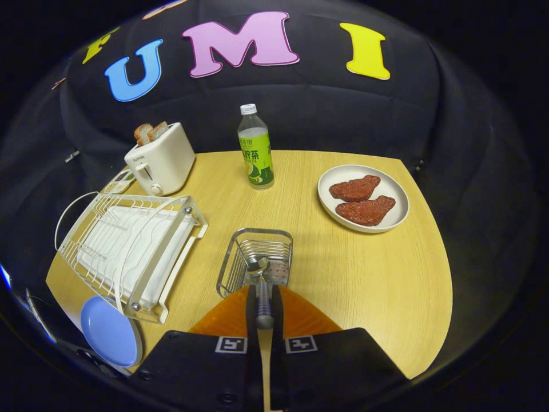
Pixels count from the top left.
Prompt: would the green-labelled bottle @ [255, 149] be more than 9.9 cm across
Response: no

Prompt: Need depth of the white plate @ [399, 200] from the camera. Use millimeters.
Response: approx. 339 mm

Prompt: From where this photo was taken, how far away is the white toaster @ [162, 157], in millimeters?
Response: approx. 385 mm

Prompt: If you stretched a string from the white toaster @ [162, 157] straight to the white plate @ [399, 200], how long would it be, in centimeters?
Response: approx. 56.2 cm

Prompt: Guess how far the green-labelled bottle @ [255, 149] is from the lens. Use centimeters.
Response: approx. 35.3 cm

